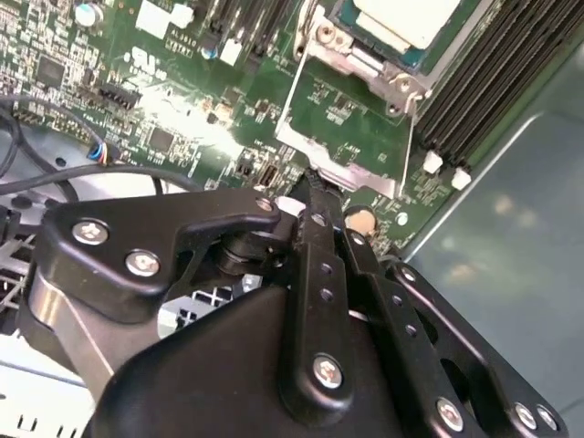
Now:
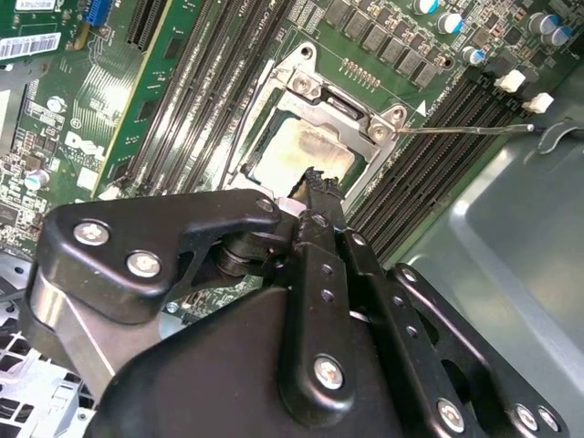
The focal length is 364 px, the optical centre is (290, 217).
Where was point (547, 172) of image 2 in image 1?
out of view
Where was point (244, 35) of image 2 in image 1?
out of view
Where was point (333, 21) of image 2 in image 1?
out of view
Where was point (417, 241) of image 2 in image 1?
[531, 101]
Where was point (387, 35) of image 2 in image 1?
out of view
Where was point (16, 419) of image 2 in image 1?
hidden
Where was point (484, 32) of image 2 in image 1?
out of view
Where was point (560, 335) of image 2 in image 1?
out of view
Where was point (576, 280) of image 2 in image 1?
out of view
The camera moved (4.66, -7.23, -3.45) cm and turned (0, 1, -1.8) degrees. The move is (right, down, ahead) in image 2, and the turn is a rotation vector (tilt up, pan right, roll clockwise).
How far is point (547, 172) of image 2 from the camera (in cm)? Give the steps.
Same point in image 1: out of view, so can't triangulate
Estimated depth ≈ 17.4 cm
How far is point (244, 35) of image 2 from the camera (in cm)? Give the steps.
Same point in image 1: out of view, so can't triangulate
Estimated depth ≈ 16.3 cm
